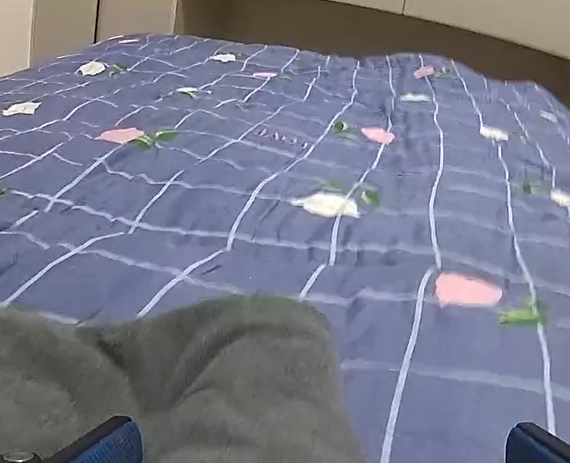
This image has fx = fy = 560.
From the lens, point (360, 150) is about 58.4 centimetres away.
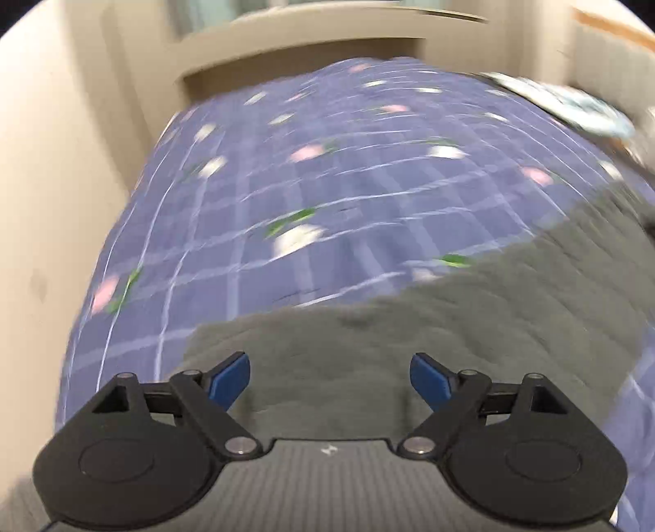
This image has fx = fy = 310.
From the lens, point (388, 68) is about 84.6 centimetres away.
